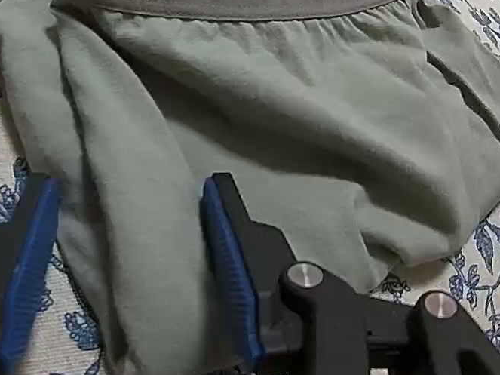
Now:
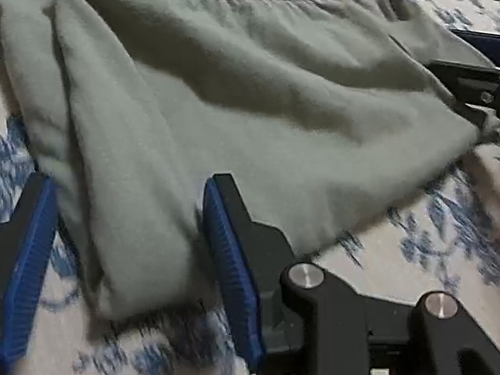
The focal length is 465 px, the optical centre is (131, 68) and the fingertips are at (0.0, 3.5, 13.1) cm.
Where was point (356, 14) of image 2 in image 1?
[391, 28]
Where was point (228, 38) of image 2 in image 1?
[254, 66]
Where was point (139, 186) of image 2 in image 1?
[161, 240]
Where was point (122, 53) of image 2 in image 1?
[137, 87]
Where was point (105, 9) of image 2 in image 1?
[114, 41]
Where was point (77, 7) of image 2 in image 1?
[83, 38]
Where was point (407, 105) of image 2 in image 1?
[451, 122]
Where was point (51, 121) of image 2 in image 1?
[62, 169]
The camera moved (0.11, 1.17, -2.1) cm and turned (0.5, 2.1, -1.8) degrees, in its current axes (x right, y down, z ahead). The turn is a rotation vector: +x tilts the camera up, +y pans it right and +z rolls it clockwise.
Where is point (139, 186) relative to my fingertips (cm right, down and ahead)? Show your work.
Same point in image 1: (161, 240)
Lens distortion: too large to triangulate
Estimated depth: about 12.4 cm
Right of the camera = (x - centre x) * depth / focal length = (139 - 131) * 12.4 / 465 = 0.2 cm
Down from the camera = (y - centre y) * depth / focal length = (186 - 68) * 12.4 / 465 = 3.1 cm
Offset = (right, down, depth) - fingertips = (0.2, 3.1, 12.4) - (0.0, 3.5, 13.1) = (0.2, -0.4, -0.7) cm
Between the fingers? yes
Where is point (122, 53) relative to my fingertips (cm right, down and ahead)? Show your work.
Same point in image 1: (137, 87)
Lens distortion: small
With the camera's turn undone = (137, 87) rotated by (-0.5, -2.1, 1.8) degrees = (119, 91)
Shift in y = 91 - 53 = 38 px
Pixels from centre = 91 - 68 = 23 px
Depth = (focal length * move down - pixels from centre * move ahead) / shift = (465 * 1.17 - 23 * (-2.1)) / 38 = (544.05 - (-48.3)) / 38 = 592.35 / 38 = 15.6 cm
Right of the camera = (x - centre x) * depth / focal length = (122 - 131) * 15.6 / 465 = -0.3 cm
Down from the camera = (y - centre y) * depth / focal length = (53 - 68) * 15.6 / 465 = -0.5 cm
Offset = (right, down, depth) - fingertips = (-0.3, -0.5, 15.6) - (0.0, 3.5, 13.1) = (-0.3, -4.0, 2.5) cm
Between the fingers? no
